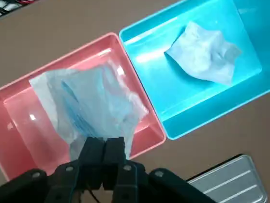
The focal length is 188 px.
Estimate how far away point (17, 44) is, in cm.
45.0
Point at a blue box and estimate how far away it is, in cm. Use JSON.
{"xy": [188, 103], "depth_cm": 47.0}
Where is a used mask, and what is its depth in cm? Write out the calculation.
Location: (202, 53)
Opposite edges: (174, 42), (235, 64)
Span in the image = sqrt((235 - 174)^2 + (64 - 42)^2) = 65 px
Physical span ≈ 14.2 cm
Depth = focal length * physical span / span in the image = 188 * 14.2 / 65 = 41.1 cm
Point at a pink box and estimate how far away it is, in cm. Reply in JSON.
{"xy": [19, 130], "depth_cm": 45.9}
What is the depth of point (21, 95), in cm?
45.5
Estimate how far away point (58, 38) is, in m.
0.45
